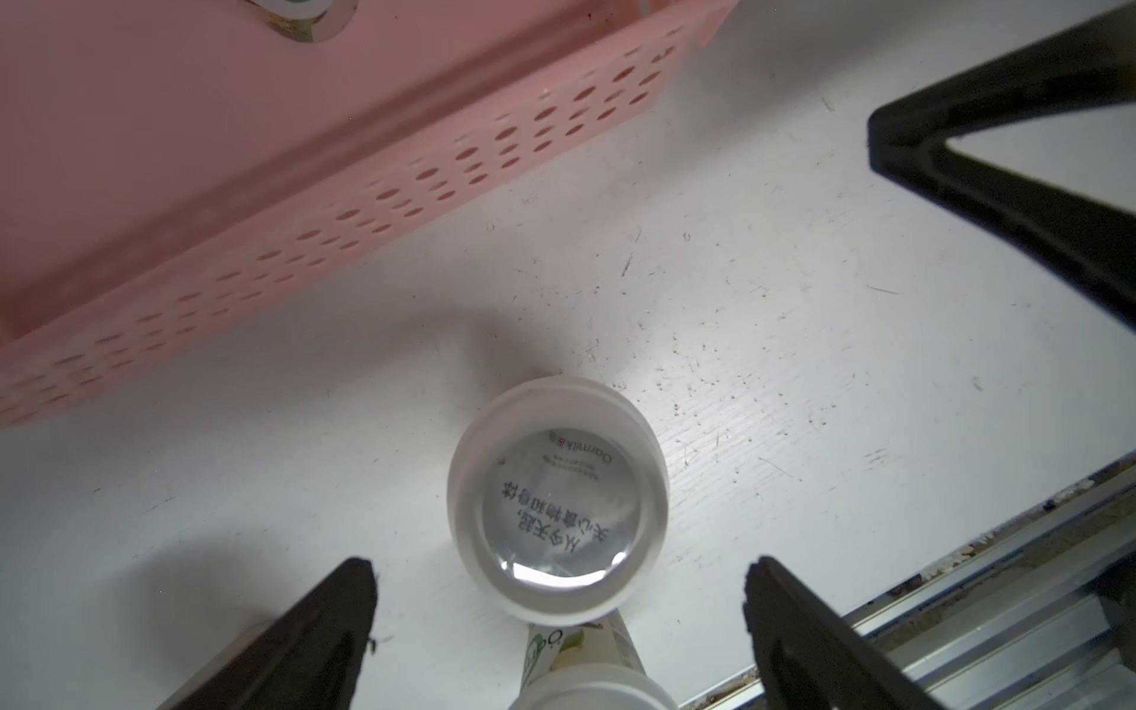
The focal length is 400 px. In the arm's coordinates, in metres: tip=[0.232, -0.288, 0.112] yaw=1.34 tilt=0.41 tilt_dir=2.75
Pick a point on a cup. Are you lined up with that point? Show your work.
Cup: at (555, 491)
Where the gripper would land: (556, 522)
Gap right in the picture: about -0.001 m
Gap up in the picture: about 0.009 m
Picture right, in the arm's axes = (cos(yaw), sin(yaw)) = (cos(1.34), sin(1.34)) = (0.229, 0.973)
Picture up, in the arm's axes = (-sin(yaw), cos(yaw)) = (-0.973, 0.229)
Move = gap right * picture right + gap up * picture up = -0.001 * (0.229, 0.973) + 0.009 * (-0.973, 0.229) = (-0.009, 0.001) m
New position = tip + move = (0.232, -0.288) + (-0.009, 0.001) = (0.223, -0.287) m
Distance to move = sqrt((-0.009)^2 + 0.001^2) = 0.009 m
Lined up (within 0.02 m)? 0.009 < 0.02, so yes
